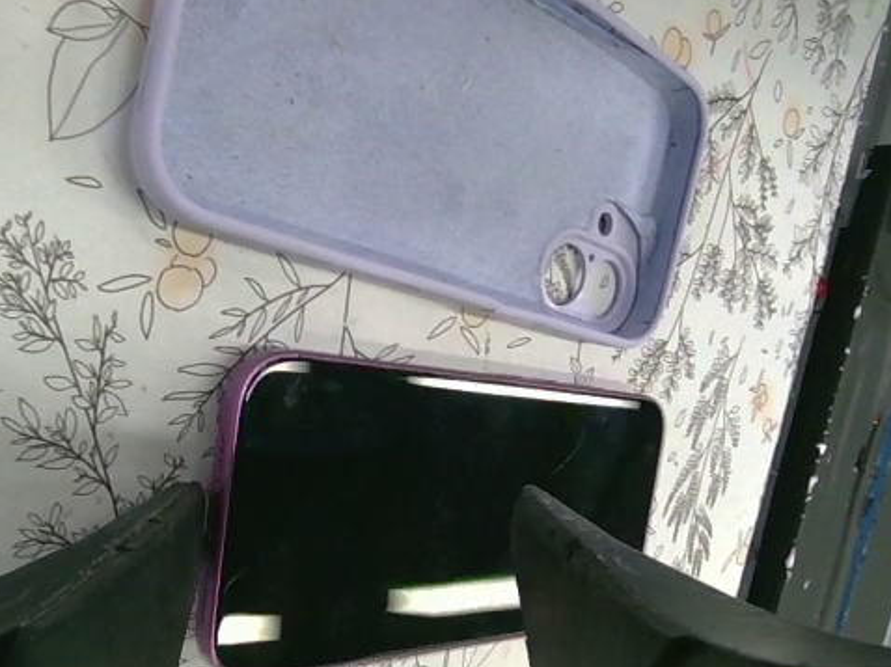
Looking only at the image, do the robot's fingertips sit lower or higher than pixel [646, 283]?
Lower
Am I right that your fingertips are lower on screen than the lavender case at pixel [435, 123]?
Yes
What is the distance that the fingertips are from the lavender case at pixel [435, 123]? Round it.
9 cm
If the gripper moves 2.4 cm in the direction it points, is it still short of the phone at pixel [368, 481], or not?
No
